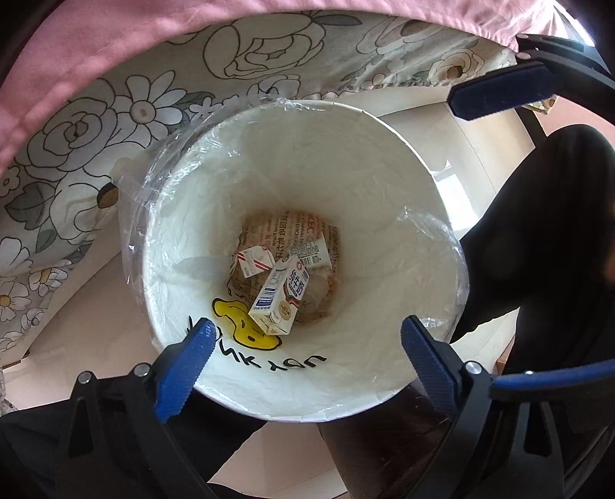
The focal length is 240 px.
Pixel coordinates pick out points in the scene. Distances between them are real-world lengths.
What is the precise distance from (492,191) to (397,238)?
0.669 m

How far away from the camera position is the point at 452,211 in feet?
1.809

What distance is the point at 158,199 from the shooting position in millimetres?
125

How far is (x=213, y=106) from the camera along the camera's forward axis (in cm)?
13.0

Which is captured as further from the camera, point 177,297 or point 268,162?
point 268,162

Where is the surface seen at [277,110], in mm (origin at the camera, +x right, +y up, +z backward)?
(-25, 110, -154)

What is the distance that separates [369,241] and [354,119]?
0.167 m

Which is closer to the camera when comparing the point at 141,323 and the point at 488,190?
the point at 141,323

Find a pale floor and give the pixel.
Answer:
(96, 319)

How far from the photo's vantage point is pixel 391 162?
7.51 inches

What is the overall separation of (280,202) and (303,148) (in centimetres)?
14.4

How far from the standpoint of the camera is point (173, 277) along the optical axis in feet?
0.525

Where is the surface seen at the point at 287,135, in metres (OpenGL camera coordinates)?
(-0.020, 0.107, -0.191)

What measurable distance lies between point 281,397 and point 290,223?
0.312m

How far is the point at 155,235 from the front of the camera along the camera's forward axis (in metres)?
0.132

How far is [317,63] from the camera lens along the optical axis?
121mm

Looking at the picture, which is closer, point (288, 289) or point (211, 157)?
point (211, 157)

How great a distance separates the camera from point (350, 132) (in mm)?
184
